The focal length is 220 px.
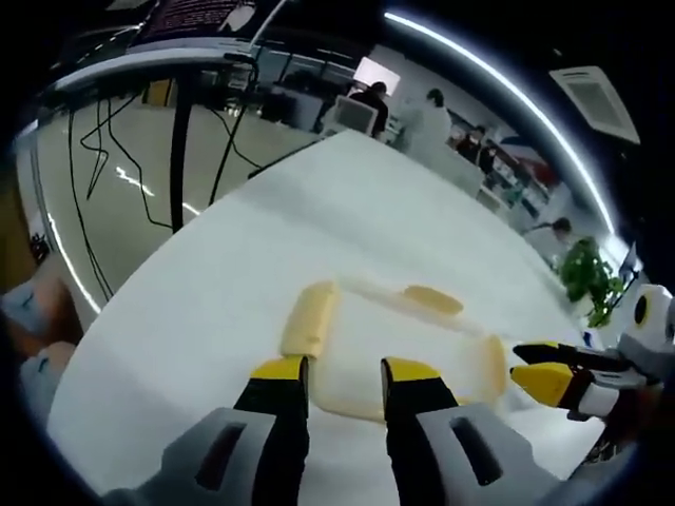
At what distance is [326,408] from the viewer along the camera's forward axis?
113mm

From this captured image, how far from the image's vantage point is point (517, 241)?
0.808 m

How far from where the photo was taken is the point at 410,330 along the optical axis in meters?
0.188

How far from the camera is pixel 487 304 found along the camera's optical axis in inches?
10.88

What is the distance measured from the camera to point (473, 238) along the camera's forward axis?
0.465 m

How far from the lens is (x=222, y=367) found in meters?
0.109

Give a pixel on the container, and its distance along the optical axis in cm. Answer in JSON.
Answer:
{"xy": [406, 343], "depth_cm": 17.6}

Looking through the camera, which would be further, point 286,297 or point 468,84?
point 468,84

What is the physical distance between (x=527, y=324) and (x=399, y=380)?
0.379 meters

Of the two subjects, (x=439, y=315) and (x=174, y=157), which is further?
(x=174, y=157)

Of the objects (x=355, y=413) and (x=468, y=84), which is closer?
(x=355, y=413)

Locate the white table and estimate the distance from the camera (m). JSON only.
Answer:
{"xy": [348, 211], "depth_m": 0.308}

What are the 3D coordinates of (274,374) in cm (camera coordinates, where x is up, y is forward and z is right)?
(-5.2, 8.3, -3.0)

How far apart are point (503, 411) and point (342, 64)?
14.110ft

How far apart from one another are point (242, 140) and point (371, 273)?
2666 mm

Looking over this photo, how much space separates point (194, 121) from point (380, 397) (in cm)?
356.3

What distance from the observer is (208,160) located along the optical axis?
1.647m

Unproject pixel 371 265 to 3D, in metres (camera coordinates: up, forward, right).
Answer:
(-0.011, 0.237, 0.029)

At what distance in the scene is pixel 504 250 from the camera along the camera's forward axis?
55.5cm
